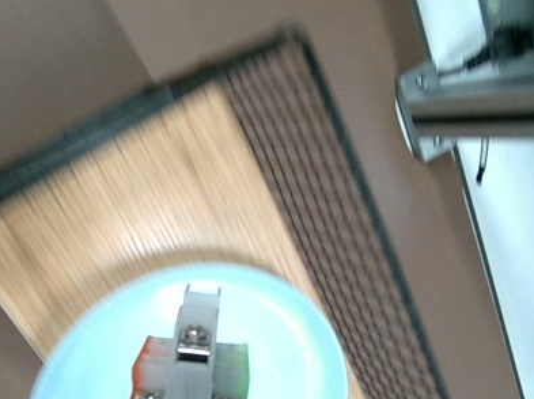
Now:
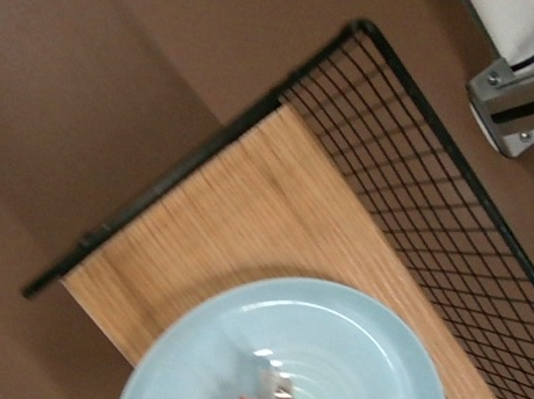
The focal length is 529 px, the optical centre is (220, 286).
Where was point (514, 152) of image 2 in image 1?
[425, 157]
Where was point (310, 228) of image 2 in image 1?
[218, 213]
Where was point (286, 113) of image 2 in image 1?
[211, 91]
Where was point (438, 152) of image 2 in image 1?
[345, 167]
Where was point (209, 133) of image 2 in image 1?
[135, 86]
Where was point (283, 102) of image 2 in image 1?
[211, 80]
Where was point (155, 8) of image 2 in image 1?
out of view
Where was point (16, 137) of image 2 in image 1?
out of view
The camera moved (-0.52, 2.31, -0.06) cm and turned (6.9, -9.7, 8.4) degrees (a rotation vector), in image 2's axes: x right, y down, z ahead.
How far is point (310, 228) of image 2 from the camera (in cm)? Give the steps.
In image 1: (218, 213)
Lens distortion: small
Without the rotation = (218, 213) rotated by (-6.9, 9.7, -8.4) degrees = (302, 271)
Disparity in y = 271 − 228 = 43 px
Pixels from centre = 271 − 286 = -15 px
Depth = (focal length × move down − pixels from centre × move ahead) / disparity = (529 × 2.31 − (-15) × (-0.06)) / 43 = (1221.99 − 0.9) / 43 = 1221.09 / 43 = 28.4 cm
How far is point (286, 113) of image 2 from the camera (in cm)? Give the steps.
In image 1: (211, 91)
Lens distortion: small
Without the rotation = (211, 91) rotated by (-6.9, 9.7, -8.4) degrees = (276, 156)
Disparity in y = 156 − 113 = 43 px
Pixels from centre = 156 − 286 = -130 px
Depth = (focal length × move down − pixels from centre × move ahead) / disparity = (529 × 2.31 − (-130) × (-0.06)) / 43 = (1221.99 − 7.8) / 43 = 1214.19 / 43 = 28.2 cm
